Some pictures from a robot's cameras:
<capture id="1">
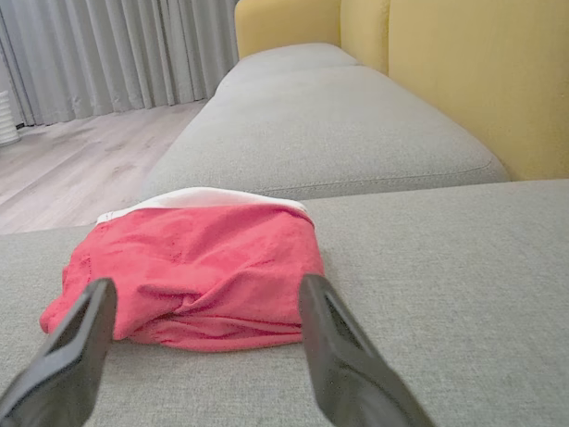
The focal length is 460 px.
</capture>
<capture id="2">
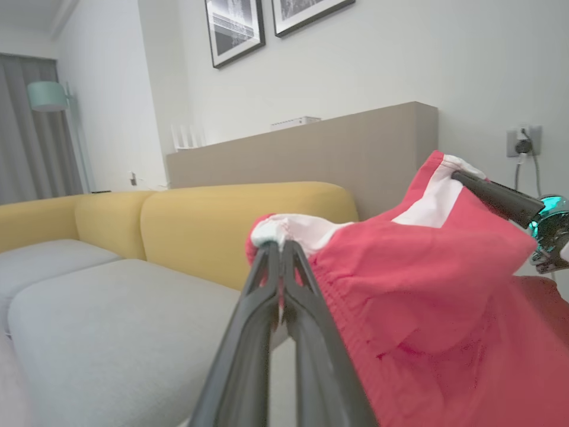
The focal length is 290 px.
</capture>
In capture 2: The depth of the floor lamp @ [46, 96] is 2.42 metres.
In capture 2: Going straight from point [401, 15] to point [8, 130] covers 3.43 metres.
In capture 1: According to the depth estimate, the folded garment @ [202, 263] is 0.30 metres from the camera.
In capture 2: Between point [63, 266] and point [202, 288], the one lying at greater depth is point [63, 266].
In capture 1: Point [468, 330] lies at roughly 0.27 metres from the camera.
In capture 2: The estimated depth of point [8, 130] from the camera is 2.63 metres.
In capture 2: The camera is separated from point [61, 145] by 2.98 metres.
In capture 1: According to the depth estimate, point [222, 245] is 0.31 metres from the camera.
